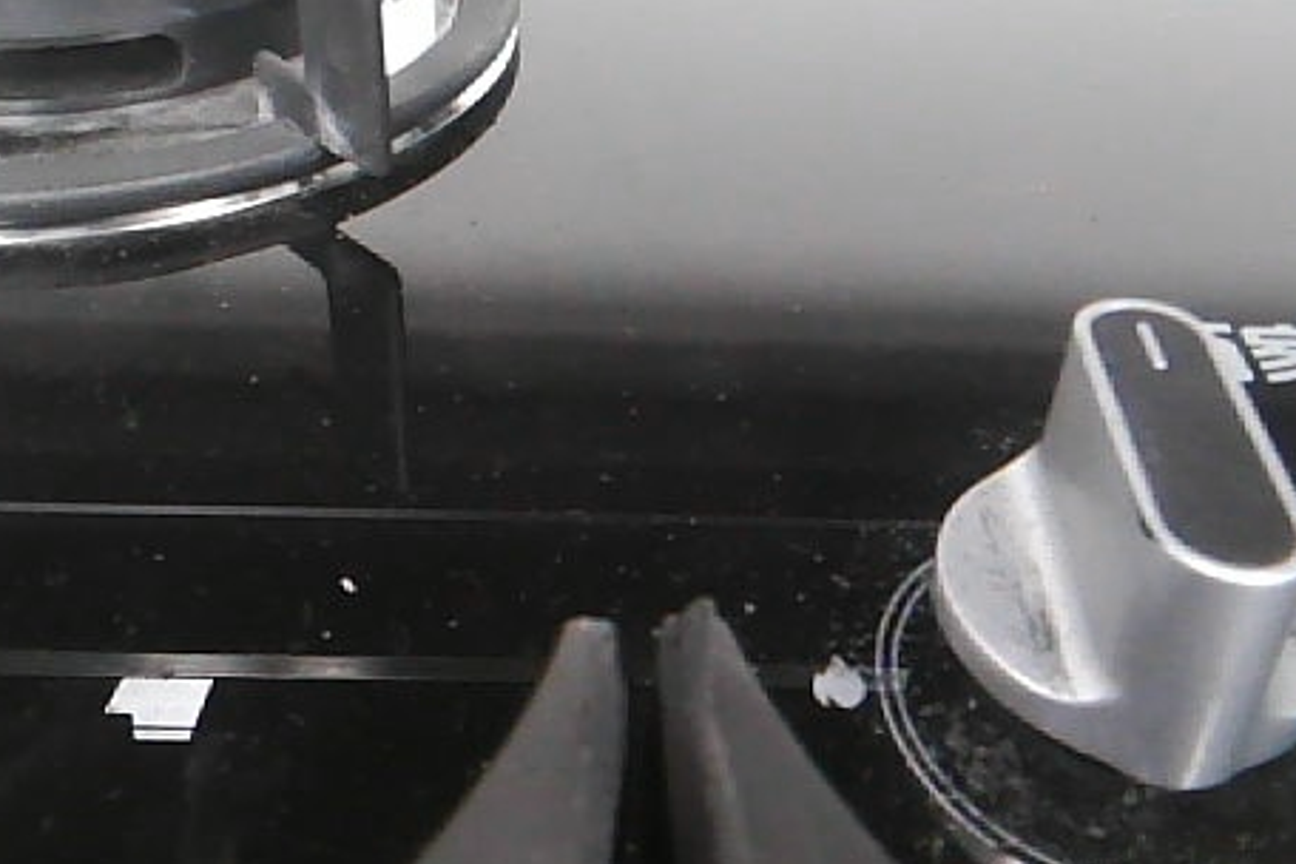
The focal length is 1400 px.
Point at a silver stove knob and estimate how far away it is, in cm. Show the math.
Location: (1135, 601)
Endpoints: (1054, 736), (1258, 424)
Span in the image = sqrt((1258 - 1054)**2 + (736 - 424)**2) = 373 px
Physical span ~ 4.1 cm
Depth = focal length * physical span / span in the image = 1400 * 4.1 / 373 = 15.4 cm
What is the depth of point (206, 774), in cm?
15.8
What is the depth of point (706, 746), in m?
0.083
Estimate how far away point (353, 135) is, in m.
0.250
